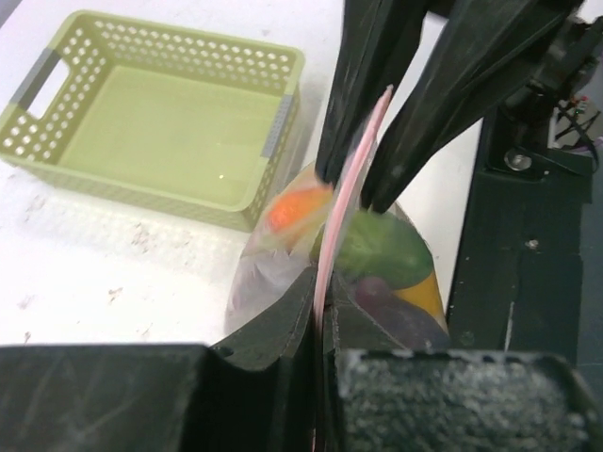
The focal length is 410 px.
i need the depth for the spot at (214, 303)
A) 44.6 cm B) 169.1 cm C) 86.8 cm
A
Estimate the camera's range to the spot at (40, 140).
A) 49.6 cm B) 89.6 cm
A
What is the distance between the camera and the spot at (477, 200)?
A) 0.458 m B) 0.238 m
A
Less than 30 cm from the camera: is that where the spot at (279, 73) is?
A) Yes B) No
B
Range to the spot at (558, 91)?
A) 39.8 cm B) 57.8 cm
A
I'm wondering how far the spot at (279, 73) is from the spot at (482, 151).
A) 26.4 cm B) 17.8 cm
A
